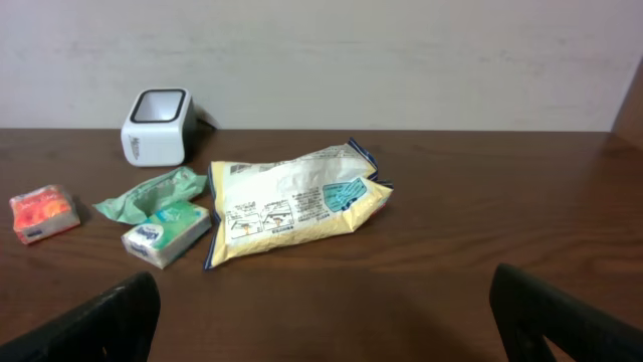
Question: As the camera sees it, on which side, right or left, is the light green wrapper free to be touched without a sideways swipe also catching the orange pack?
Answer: Right.

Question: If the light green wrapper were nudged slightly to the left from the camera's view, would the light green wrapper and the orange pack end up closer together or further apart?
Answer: Closer together.

